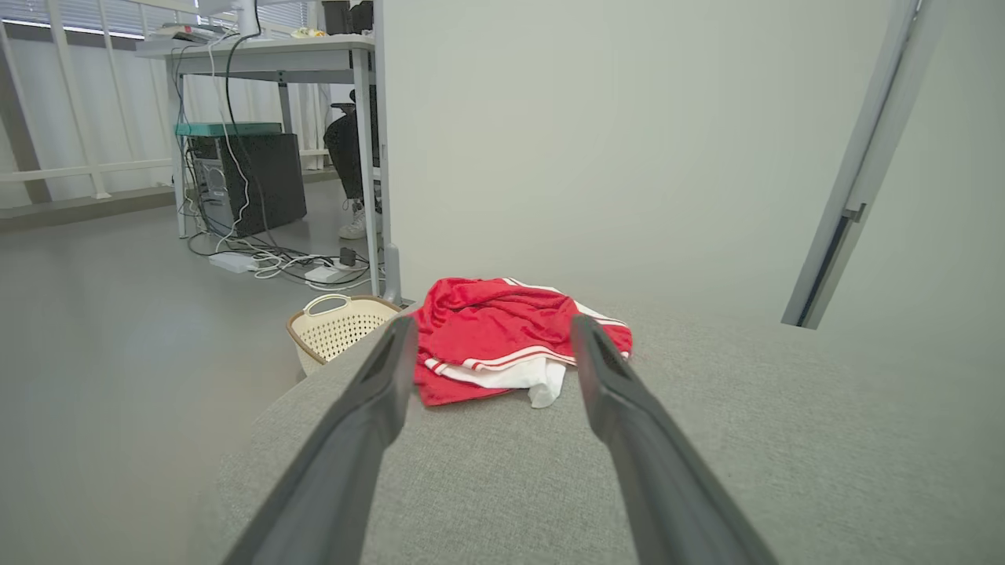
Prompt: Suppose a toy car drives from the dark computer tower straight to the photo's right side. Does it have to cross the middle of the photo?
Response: yes

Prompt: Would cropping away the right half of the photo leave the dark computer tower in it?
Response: yes

